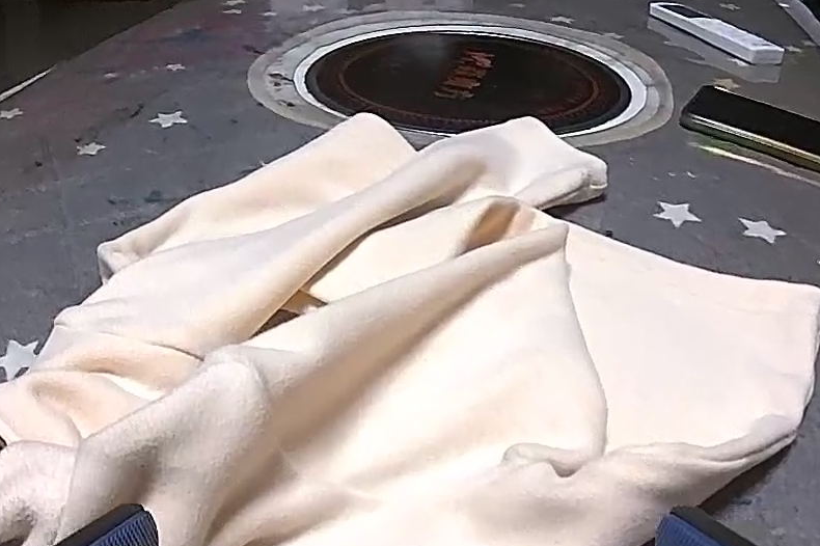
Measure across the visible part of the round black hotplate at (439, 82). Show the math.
Real span ≈ 24.0 cm
Opposite edges: (305, 73), (632, 95)
Apparent span = √((632 - 305)² + (95 - 73)²) = 328 px
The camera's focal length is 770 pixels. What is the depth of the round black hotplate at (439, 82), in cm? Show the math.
Distance from the camera = focal length × real span / apparent span = 770 × 24.0 / 328 = 56.3 cm
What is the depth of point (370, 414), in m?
0.23
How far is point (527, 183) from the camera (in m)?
0.38
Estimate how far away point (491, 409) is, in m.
0.23
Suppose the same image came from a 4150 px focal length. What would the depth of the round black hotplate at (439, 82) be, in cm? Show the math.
Distance from the camera = focal length × real span / apparent span = 4150 × 24.0 / 328 = 303.7 cm
